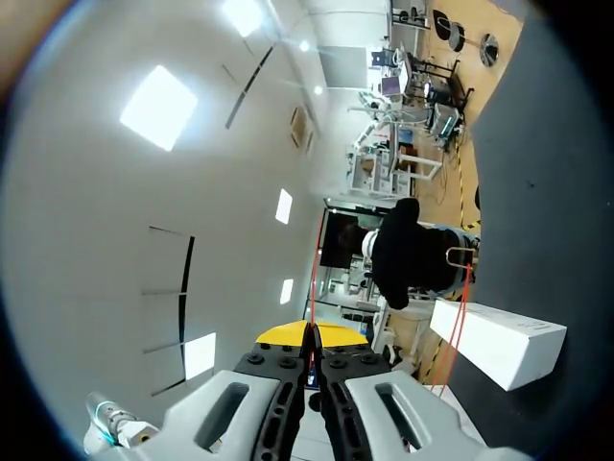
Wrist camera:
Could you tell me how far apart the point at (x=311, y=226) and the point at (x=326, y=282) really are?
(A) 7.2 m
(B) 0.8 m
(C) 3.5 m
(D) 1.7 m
D
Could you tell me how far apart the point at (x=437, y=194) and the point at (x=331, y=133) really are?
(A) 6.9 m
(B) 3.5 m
B
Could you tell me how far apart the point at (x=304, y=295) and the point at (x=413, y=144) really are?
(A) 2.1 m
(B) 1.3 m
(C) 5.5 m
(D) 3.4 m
C
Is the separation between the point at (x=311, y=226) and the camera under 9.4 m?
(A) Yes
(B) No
A
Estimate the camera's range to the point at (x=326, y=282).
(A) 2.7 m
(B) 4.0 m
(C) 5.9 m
C
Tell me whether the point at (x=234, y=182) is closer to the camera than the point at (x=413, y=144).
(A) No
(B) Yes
B
